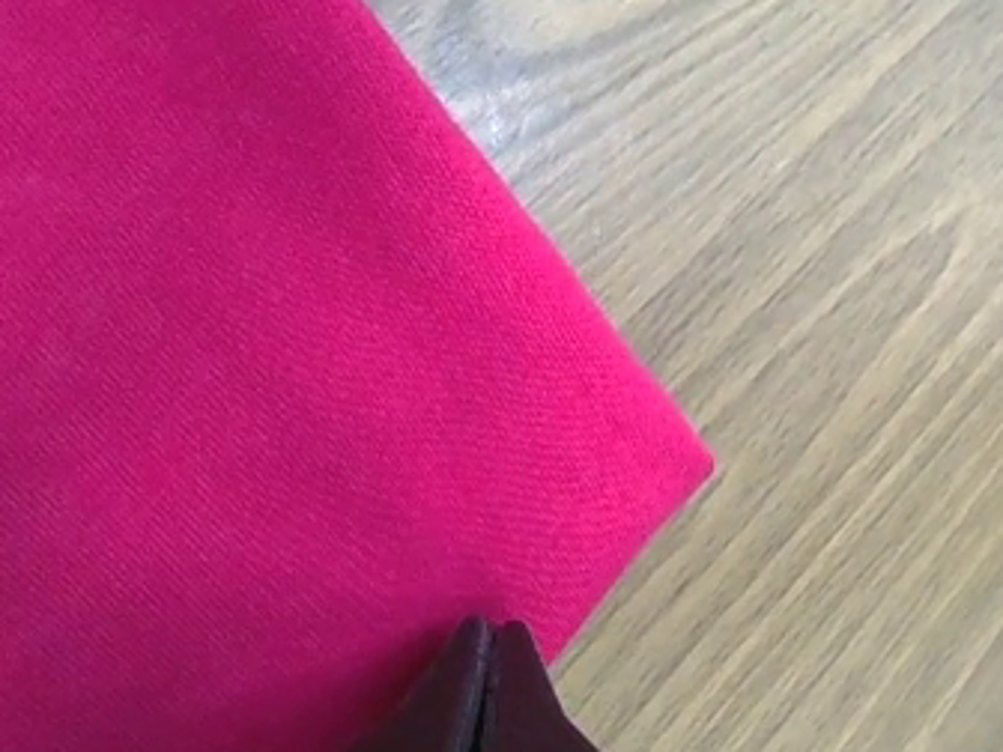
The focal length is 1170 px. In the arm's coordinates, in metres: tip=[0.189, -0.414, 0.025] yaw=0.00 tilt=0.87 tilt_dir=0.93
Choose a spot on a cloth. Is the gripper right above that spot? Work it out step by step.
Cloth: at (85, 368)
Spot straight below the gripper: (460, 633)
Gap right in the image ≈ -0.045 m
Gap up in the image ≈ 0.038 m
Image right, in the arm's axes = (cos(yaw), sin(yaw)) = (cos(0.00), sin(0.00)) = (1.000, 0.000)
Image up, in the arm's axes = (-sin(yaw), cos(yaw)) = (0.000, 1.000)
Move = gap right · image right + gap up · image up = -0.045 · (1.000, 0.000) + 0.038 · (0.000, 1.000) = (-0.045, 0.038) m
New position = tip + move = (0.189, -0.414) + (-0.045, 0.038) = (0.144, -0.376) m
Length of the move = √((-0.045)² + 0.038²) = 0.059 m
Lined up (within 0.02 m)? 0.059 ≥ 0.02, so no
